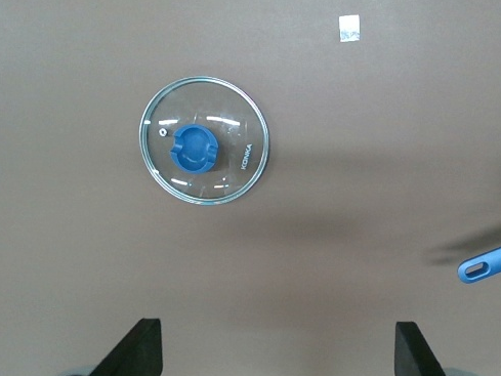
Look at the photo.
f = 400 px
### To push the small white tag at [350, 28] toward the lid, which side of the small white tag at [350, 28] does my hand go on, right or left, from the camera's view?
right

### In a left-right mirrored copy of the photo, which side of the lid is the small white tag at [350, 28] on, left or right?
left

### Which is nearer to bumping into the top border of the picture: the lid or the small white tag at [350, 28]?
the small white tag

